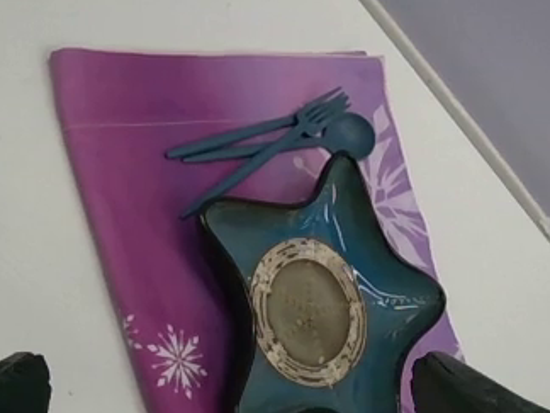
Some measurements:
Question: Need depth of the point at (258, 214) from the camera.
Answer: The point at (258, 214) sits about 42.4 centimeters away.

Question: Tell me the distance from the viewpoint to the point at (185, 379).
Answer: Around 38.0 centimeters.

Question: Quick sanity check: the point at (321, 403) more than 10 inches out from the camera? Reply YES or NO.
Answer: YES

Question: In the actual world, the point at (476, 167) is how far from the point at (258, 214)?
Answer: Looks like 31.1 centimeters.

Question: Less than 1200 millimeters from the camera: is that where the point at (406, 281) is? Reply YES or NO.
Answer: YES

